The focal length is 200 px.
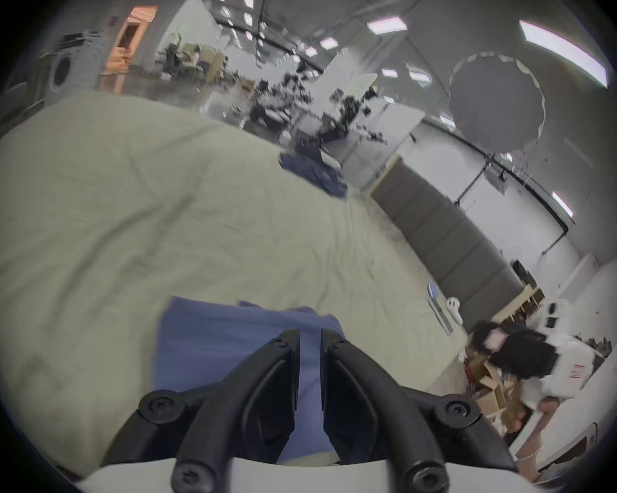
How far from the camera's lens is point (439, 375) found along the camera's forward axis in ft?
1.176

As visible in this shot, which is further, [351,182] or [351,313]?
[351,182]

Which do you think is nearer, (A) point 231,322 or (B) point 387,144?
(A) point 231,322

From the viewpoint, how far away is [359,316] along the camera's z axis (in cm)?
36.0

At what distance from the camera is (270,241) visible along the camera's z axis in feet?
1.209

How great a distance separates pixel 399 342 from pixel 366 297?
0.130 meters

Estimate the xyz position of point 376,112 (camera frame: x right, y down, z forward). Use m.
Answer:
(1.290, -2.573, 3.014)

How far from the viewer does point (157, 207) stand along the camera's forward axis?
25.4 cm

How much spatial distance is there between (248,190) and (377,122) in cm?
356.6

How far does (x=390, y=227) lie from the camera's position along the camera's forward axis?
1032 mm

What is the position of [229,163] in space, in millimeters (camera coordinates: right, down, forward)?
(-230, -241, 506)

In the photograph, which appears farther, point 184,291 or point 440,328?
point 440,328

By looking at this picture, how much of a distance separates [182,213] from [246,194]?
0.184m

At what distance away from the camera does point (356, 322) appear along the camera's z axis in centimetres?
34.4

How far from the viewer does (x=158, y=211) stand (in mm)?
251

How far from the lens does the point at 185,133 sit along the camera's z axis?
0.491 meters

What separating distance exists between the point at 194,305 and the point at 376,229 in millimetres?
793

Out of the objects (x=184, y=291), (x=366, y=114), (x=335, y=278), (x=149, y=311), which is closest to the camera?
(x=149, y=311)

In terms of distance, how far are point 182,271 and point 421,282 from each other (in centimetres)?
82.0

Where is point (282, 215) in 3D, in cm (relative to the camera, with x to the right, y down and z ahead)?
(-6.3, -7.4, 46.1)

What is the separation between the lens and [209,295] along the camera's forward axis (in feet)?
0.728

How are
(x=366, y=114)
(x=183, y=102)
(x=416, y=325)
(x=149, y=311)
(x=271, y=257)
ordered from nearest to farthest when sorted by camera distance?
(x=149, y=311)
(x=271, y=257)
(x=416, y=325)
(x=366, y=114)
(x=183, y=102)

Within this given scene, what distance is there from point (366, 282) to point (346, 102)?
2.775 meters
